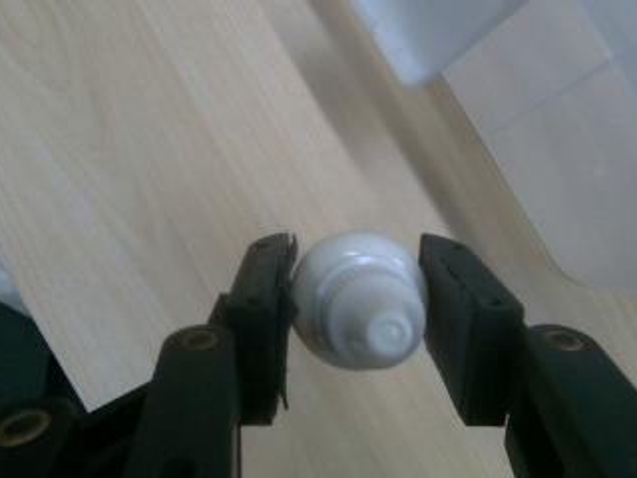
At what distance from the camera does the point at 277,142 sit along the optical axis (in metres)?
0.20

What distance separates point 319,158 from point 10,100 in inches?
5.48

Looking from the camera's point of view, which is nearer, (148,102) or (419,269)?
(419,269)

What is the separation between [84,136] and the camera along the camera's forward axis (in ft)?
0.62

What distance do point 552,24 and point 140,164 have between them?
0.546 ft

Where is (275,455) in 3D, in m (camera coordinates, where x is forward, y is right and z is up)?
(0.194, -0.019, -0.097)

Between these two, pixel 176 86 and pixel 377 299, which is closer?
pixel 377 299

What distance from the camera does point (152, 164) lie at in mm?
192

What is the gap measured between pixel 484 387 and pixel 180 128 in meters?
0.17

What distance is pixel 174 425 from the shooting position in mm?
52

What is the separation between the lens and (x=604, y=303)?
0.20 m

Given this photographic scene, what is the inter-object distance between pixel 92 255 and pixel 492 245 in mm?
181

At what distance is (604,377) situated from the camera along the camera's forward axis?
61mm

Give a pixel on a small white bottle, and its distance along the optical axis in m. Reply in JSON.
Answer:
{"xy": [359, 299], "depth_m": 0.077}

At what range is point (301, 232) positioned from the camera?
196 mm

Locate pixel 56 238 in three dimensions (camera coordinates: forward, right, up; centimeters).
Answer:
(18.9, -11.6, 0.0)

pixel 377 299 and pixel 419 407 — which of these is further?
pixel 419 407

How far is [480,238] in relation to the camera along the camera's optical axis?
201 mm
